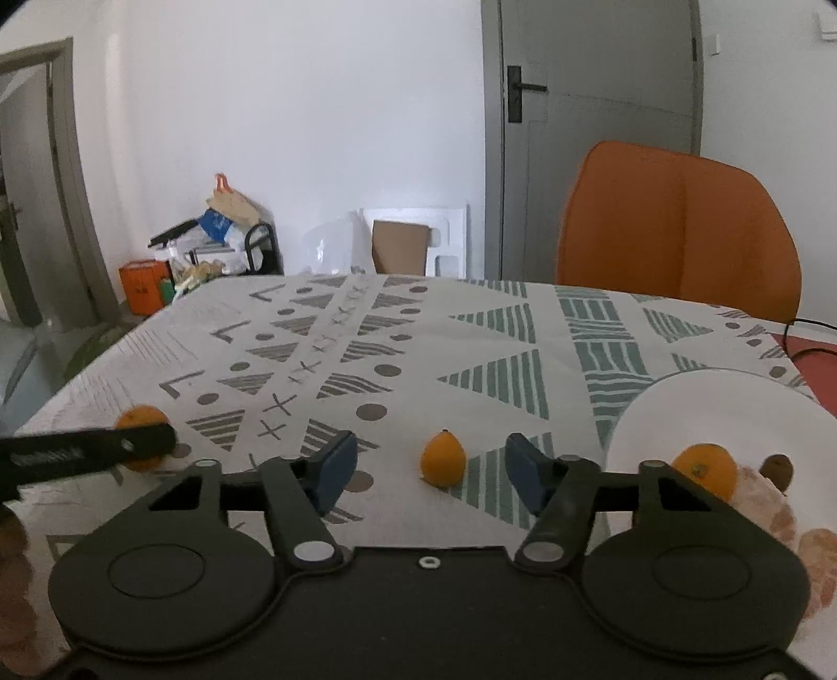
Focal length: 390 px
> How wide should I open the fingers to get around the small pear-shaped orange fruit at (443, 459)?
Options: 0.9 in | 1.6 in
0.9 in
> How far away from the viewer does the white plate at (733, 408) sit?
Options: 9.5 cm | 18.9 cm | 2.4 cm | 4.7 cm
18.9 cm
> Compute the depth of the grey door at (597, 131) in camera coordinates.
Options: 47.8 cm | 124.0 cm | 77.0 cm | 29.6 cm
124.0 cm
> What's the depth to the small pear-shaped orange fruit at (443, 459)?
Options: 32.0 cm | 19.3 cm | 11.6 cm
19.3 cm
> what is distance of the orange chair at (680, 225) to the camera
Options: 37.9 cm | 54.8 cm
54.8 cm
